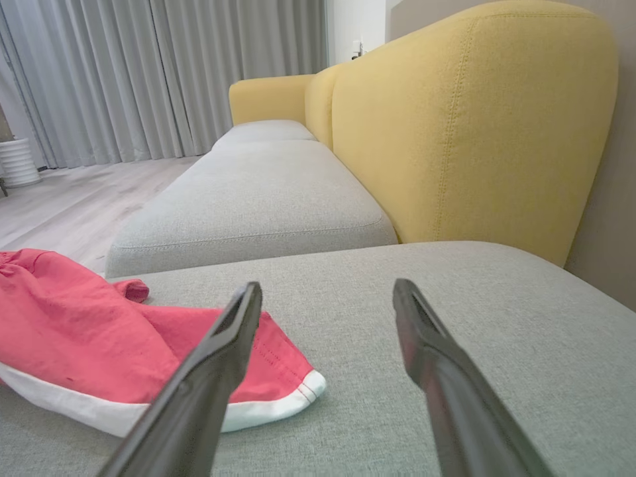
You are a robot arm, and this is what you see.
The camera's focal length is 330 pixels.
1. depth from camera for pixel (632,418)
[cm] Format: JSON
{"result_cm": 18.4}
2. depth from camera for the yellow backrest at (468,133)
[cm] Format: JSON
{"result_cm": 50.4}
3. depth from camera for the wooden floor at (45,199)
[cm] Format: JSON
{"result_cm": 227.1}
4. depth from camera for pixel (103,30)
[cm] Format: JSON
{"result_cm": 303.0}
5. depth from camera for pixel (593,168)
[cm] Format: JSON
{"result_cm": 54.0}
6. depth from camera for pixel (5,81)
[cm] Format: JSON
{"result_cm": 295.8}
